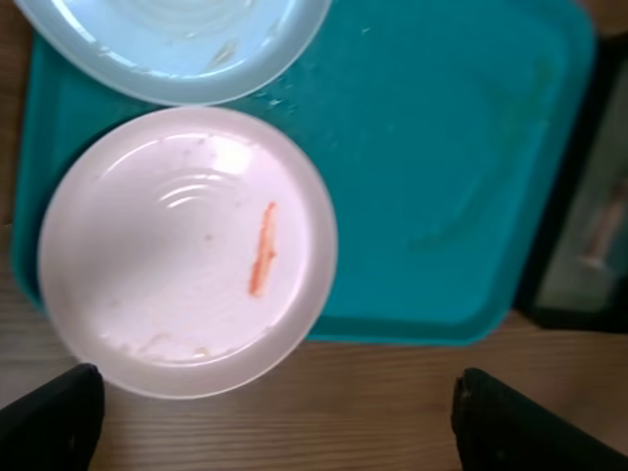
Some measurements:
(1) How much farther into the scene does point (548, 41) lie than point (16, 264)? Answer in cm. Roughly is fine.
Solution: My estimate is 14 cm.
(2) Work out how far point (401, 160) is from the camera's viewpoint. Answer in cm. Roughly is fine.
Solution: Its depth is about 34 cm.
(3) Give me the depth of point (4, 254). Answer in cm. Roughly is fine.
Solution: Roughly 23 cm.
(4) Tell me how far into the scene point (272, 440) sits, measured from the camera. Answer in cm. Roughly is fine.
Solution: The camera is 36 cm from point (272, 440).
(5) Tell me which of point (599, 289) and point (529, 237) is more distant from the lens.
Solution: Point (599, 289) is more distant.
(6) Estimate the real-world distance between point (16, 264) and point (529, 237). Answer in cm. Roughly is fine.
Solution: 41 cm
